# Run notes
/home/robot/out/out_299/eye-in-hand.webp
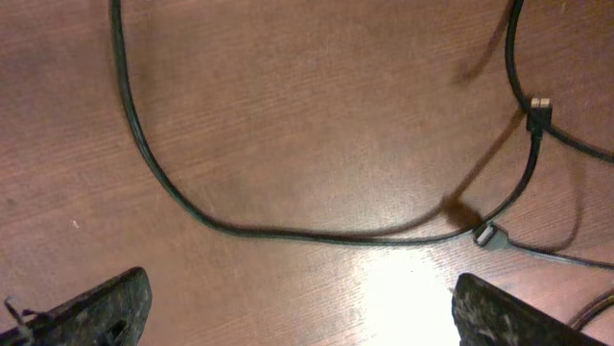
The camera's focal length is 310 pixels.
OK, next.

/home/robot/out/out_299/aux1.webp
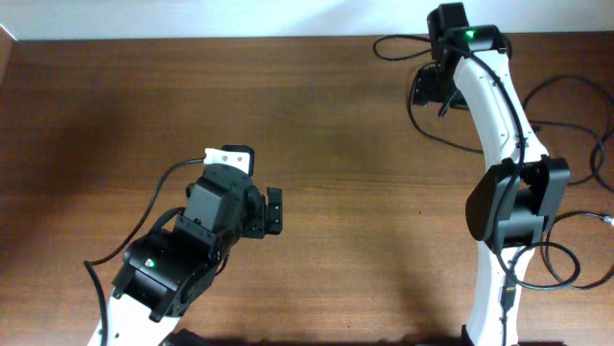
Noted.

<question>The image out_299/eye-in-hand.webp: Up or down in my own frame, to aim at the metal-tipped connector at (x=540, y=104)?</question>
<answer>Up.</answer>
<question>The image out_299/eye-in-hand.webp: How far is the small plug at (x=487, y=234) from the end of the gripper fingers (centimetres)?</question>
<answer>~21.4 centimetres.</answer>
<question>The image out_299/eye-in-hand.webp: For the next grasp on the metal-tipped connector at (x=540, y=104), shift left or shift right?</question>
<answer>Right.</answer>
